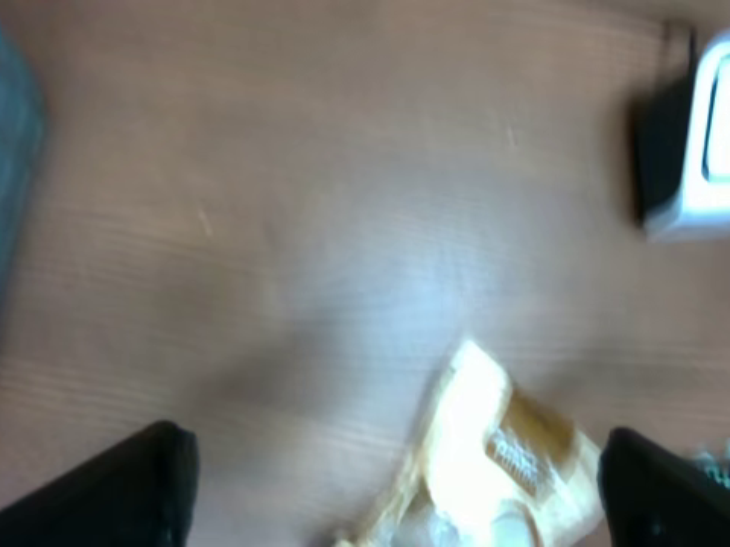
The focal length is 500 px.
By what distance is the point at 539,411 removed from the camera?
363 millimetres

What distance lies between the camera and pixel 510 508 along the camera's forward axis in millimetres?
338

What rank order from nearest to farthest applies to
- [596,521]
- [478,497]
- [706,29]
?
1. [478,497]
2. [596,521]
3. [706,29]

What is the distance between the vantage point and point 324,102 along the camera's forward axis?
37.2 centimetres

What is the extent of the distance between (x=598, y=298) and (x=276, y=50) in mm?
314

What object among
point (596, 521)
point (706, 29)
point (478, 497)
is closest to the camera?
point (478, 497)

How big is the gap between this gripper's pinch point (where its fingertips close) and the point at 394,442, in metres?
0.276

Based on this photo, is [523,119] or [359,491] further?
[523,119]

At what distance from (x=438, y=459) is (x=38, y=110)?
0.340 meters

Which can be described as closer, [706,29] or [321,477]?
[321,477]

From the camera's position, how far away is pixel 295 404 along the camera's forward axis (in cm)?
35.0

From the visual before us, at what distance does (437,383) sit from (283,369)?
11.2 centimetres

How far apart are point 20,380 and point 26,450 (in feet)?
0.148

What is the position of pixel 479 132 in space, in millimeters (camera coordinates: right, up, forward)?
(91, 111, 385)

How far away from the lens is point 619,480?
0.278ft

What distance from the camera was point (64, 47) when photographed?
1.157ft

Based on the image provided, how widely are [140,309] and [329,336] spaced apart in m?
0.129

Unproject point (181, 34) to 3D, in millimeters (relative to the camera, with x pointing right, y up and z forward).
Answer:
(-132, 174, 364)

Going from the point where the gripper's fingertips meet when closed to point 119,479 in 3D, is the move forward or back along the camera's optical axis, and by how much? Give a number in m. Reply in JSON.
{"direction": "back", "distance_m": 0.020}

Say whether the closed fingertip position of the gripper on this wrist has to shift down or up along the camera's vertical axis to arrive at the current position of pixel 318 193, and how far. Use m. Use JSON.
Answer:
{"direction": "up", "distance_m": 0.093}

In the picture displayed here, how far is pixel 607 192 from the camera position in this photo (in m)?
0.393

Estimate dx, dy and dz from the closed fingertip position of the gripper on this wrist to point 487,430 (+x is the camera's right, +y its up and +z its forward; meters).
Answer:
(0.081, -0.075, 0.244)

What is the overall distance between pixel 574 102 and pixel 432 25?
0.431ft

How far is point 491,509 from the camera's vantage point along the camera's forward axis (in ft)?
1.089

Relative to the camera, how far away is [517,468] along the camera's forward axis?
13.55 inches

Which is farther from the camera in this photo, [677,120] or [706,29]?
[706,29]

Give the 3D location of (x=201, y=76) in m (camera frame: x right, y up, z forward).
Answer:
(-0.118, 0.143, 0.363)
